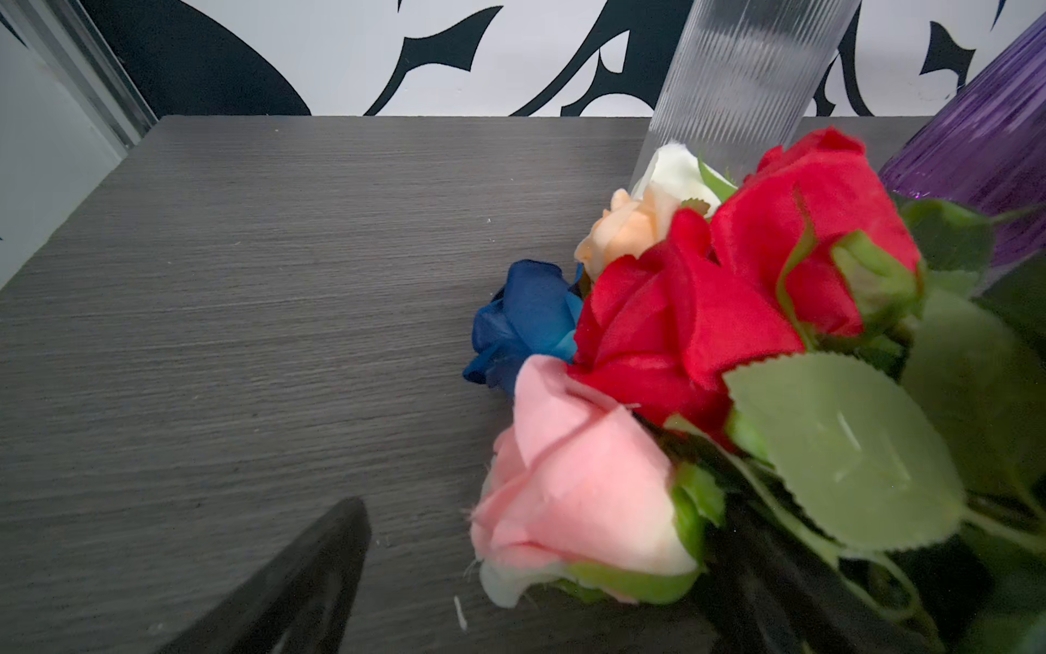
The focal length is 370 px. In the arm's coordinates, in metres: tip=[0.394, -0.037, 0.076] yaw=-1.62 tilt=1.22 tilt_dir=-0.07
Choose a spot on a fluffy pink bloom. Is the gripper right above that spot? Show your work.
Fluffy pink bloom: pixel (575, 502)
Going straight down, the gripper lands at: (533, 523)
Offset right in the image ≈ 0.008 m
Offset up in the image ≈ -0.001 m
Image right, in the arm's axes = (cos(yaw), sin(yaw)) = (cos(-1.62), sin(-1.62)) = (-0.049, -0.999)
Image up, in the arm's axes = (-sin(yaw), cos(yaw)) = (0.999, -0.049)
Move = offset right * image right + offset up * image up = 0.008 * (-0.049, -0.999) + (-0.001) * (0.999, -0.049) = (-0.001, -0.008) m
Goal = tip + move = (0.394, -0.037) + (-0.001, -0.008) = (0.393, -0.045) m
Distance to move = sqrt((-0.001)^2 + (-0.008)^2) = 0.008 m
Lined up (within 0.02 m)? 0.008 < 0.02, so yes
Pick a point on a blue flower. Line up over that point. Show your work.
Blue flower: pixel (528, 323)
Going straight down, the gripper lands at: (533, 523)
Offset right in the image ≈ -0.001 m
Offset up in the image ≈ 0.064 m
Image right, in the arm's axes = (cos(yaw), sin(yaw)) = (cos(-1.62), sin(-1.62)) = (-0.049, -0.999)
Image up, in the arm's axes = (-sin(yaw), cos(yaw)) = (0.999, -0.049)
Move = offset right * image right + offset up * image up = -0.001 * (-0.049, -0.999) + 0.064 * (0.999, -0.049) = (0.064, -0.002) m
Goal = tip + move = (0.394, -0.037) + (0.064, -0.002) = (0.458, -0.039) m
Distance to move = sqrt(0.064^2 + (-0.002)^2) = 0.064 m
Already lined up (within 0.02 m)? 0.064 >= 0.02, so no
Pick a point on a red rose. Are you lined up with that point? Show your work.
Red rose: pixel (757, 223)
Going straight down, the gripper lands at: (533, 523)
Offset right in the image ≈ 0.058 m
Offset up in the image ≈ 0.057 m
Image right, in the arm's axes = (cos(yaw), sin(yaw)) = (cos(-1.62), sin(-1.62)) = (-0.049, -0.999)
Image up, in the arm's axes = (-sin(yaw), cos(yaw)) = (0.999, -0.049)
Move = offset right * image right + offset up * image up = 0.058 * (-0.049, -0.999) + 0.057 * (0.999, -0.049) = (0.054, -0.061) m
Goal = tip + move = (0.394, -0.037) + (0.054, -0.061) = (0.448, -0.098) m
Distance to move = sqrt(0.054^2 + (-0.061)^2) = 0.081 m
Lined up (within 0.02 m)? 0.081 >= 0.02, so no
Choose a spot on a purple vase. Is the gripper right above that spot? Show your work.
Purple vase: pixel (964, 171)
Going straight down, the gripper lands at: (533, 523)
Offset right in the image ≈ 0.292 m
Offset up in the image ≈ 0.203 m
Image right, in the arm's axes = (cos(yaw), sin(yaw)) = (cos(-1.62), sin(-1.62)) = (-0.049, -0.999)
Image up, in the arm's axes = (-sin(yaw), cos(yaw)) = (0.999, -0.049)
Move = offset right * image right + offset up * image up = 0.292 * (-0.049, -0.999) + 0.203 * (0.999, -0.049) = (0.188, -0.302) m
Goal = tip + move = (0.394, -0.037) + (0.188, -0.302) = (0.582, -0.339) m
Distance to move = sqrt(0.188^2 + (-0.302)^2) = 0.356 m
Lined up (within 0.02 m)? 0.356 >= 0.02, so no
